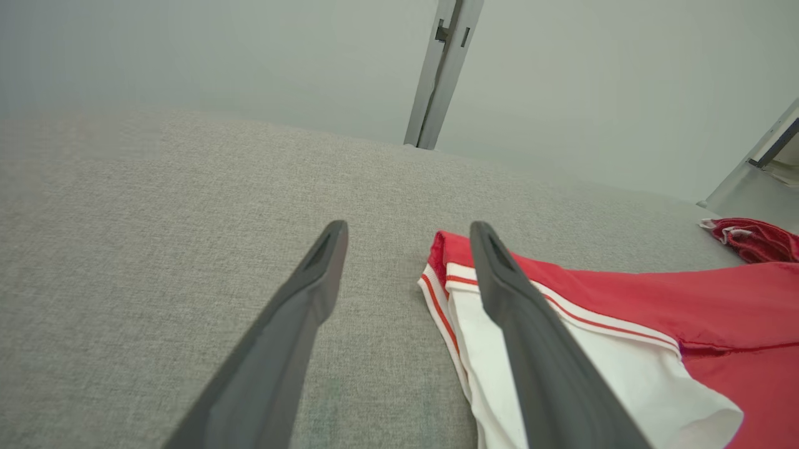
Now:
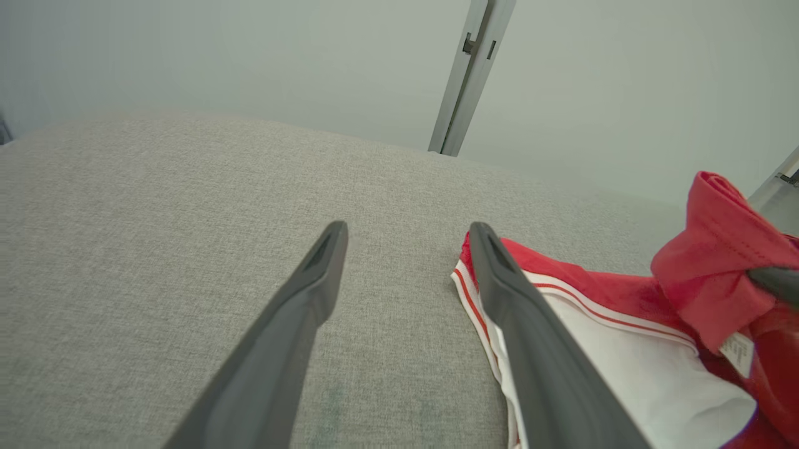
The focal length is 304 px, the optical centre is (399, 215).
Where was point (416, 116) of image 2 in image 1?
[390, 107]
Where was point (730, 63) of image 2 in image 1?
[703, 49]
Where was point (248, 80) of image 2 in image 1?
[208, 71]
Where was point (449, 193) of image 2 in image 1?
[419, 189]
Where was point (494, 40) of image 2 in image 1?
[468, 26]
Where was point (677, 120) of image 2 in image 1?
[652, 107]
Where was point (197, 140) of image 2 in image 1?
[139, 139]
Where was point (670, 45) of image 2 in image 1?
[645, 31]
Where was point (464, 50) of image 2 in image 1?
[438, 37]
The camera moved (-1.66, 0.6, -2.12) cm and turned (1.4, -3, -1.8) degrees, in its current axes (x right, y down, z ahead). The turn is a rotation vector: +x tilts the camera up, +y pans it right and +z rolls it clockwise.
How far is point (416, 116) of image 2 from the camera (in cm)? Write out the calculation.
In image 1: (390, 107)
Lens distortion: small
Corrected for the turn = (390, 107) rotated by (-1.4, 3, 1.8) degrees = (409, 115)
Parallax in x = 409 − 416 = -7 px, too small to triangulate
Depth by eye ≈ 67.4 cm
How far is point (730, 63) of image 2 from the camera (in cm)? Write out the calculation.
In image 1: (703, 49)
Lens distortion: too large to triangulate
Depth by eye ≈ 64.2 cm
